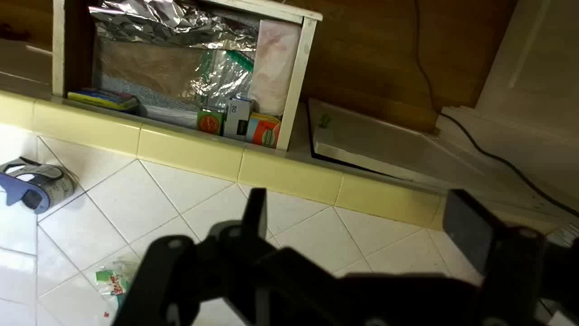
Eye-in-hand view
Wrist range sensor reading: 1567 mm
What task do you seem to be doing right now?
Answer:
I may be working around an open kitchen drawer, but the exact task isn't clear.
What's the range from the camera to the filled drawer located at x=293, y=81 (inches)? Format: JSON
Answer:
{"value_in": 22.9}
Looking at this photo, is the spot at x=29, y=265 or the spot at x=486, y=117 farther from where the picture was taken? Format: JSON
Answer:
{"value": "spot at x=486, y=117"}
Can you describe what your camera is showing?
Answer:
I see my black gripper over a white tiled counter with yellow edging, beside an open wooden drawer filled with plastic bags, shiny wrapping and small boxes.
Camera-wise, the spot at x=562, y=198 or the spot at x=124, y=177, which is closer? Format: JSON
Answer:
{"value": "spot at x=124, y=177"}
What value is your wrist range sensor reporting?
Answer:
1567 mm
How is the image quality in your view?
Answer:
Somewhat soft, with glare on the left
